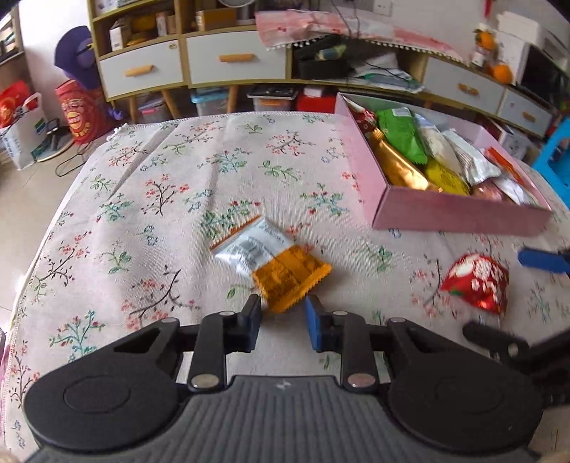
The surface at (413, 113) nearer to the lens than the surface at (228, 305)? no
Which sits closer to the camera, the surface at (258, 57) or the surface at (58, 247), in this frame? the surface at (58, 247)
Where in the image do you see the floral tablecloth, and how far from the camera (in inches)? (150, 199), 8.9 inches
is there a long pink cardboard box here yes
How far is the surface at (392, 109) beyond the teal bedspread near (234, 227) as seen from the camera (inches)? I don't see the teal bedspread anywhere in the frame.
